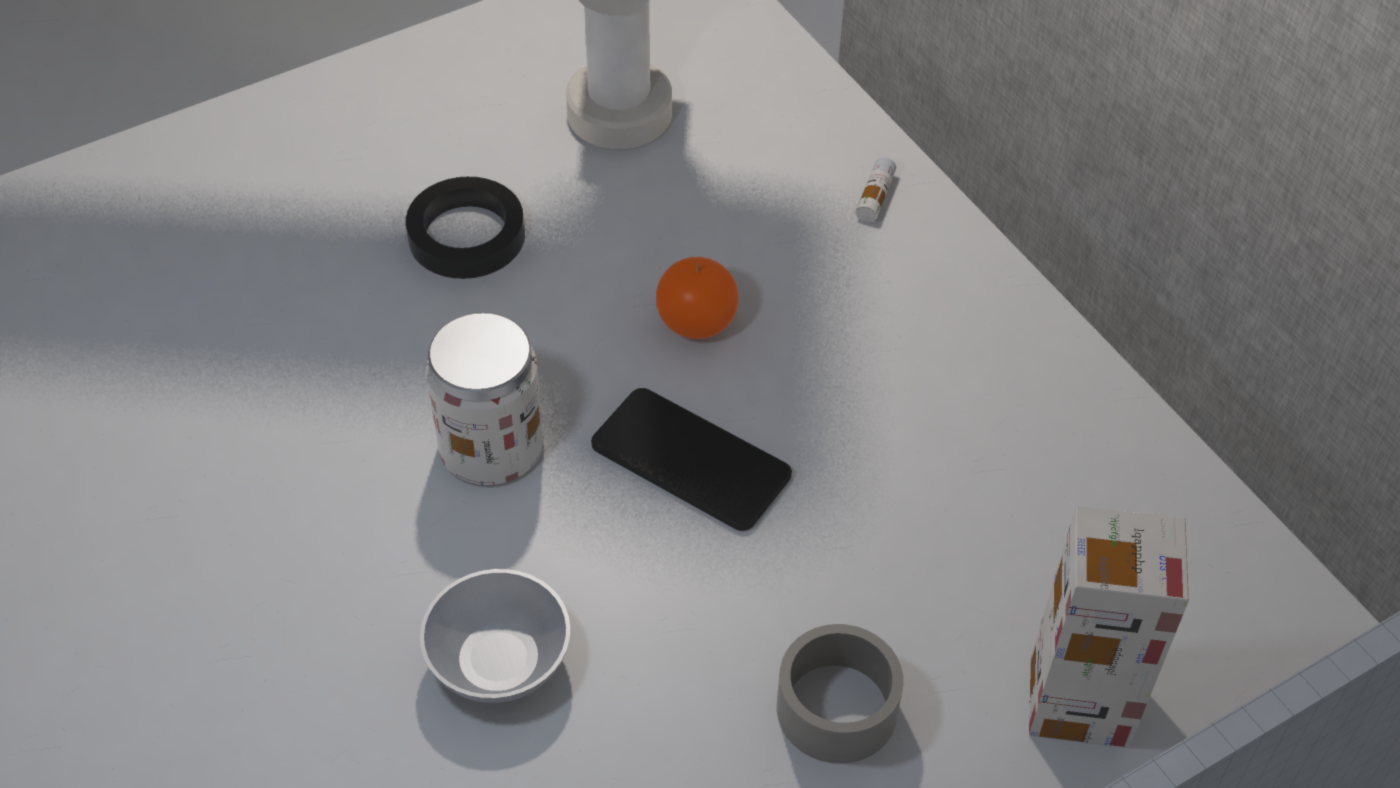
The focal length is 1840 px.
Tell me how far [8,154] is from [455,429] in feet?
5.258

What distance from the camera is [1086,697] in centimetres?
134.0

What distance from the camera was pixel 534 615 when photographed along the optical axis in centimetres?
143.8

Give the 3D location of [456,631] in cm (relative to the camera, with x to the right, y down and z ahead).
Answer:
(-18.9, 18.4, 143.2)

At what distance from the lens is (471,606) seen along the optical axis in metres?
1.439

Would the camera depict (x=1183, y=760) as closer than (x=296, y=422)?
Yes

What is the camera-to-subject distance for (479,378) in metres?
1.442

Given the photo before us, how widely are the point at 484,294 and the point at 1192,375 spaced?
75.9 cm

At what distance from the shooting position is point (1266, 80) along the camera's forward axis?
1.643 m

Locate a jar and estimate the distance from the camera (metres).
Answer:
(485, 399), 1.444 metres

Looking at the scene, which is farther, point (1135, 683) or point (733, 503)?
point (733, 503)

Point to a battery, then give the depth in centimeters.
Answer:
(875,190), 172.7 centimeters

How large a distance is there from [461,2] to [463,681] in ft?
6.021

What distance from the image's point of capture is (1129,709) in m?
1.345

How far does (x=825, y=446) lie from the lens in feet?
5.128

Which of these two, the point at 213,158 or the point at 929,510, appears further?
the point at 213,158

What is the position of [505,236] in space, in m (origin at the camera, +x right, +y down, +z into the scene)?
(-0.177, -0.143, 1.679)

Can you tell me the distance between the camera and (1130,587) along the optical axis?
4.045 ft

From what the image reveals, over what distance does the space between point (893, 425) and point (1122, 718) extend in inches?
13.38
